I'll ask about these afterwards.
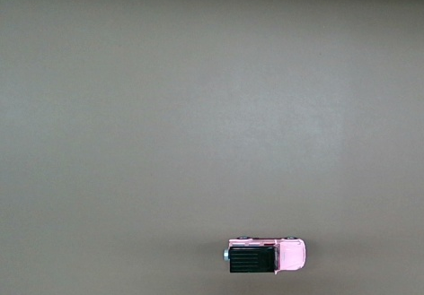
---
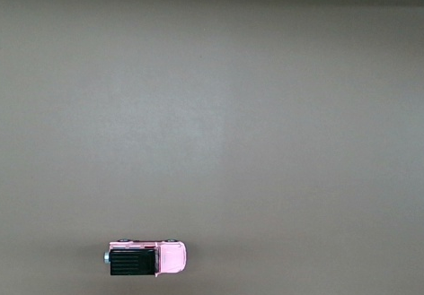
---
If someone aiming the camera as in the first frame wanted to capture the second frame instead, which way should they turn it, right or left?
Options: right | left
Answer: right
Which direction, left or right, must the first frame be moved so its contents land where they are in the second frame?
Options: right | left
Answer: left
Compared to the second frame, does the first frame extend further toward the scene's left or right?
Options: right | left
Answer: left
